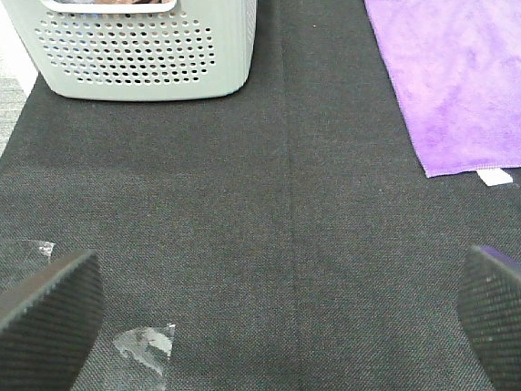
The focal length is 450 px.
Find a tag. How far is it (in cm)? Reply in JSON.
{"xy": [495, 176], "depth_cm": 42.7}
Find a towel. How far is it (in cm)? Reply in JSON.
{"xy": [480, 60], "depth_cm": 53.2}
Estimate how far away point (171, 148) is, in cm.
43.6
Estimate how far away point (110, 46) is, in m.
0.409
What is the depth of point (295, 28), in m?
0.570
